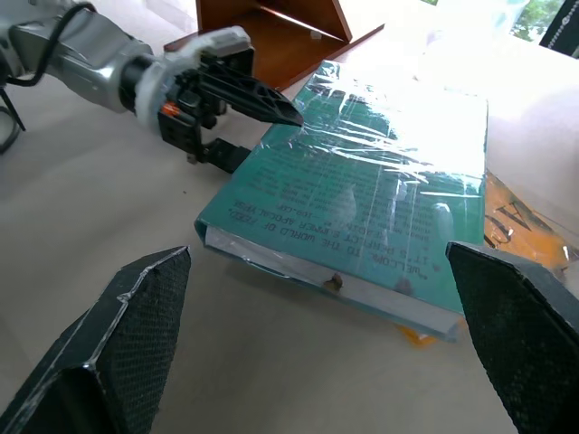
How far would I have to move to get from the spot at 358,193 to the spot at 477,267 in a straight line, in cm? About 14.3 cm.
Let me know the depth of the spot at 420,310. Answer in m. About 0.185 m.
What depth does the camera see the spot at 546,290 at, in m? About 0.067 m.
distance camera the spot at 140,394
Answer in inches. About 2.7 in.
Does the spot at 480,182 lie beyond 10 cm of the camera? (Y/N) Y.
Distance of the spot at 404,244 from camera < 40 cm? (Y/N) Y.
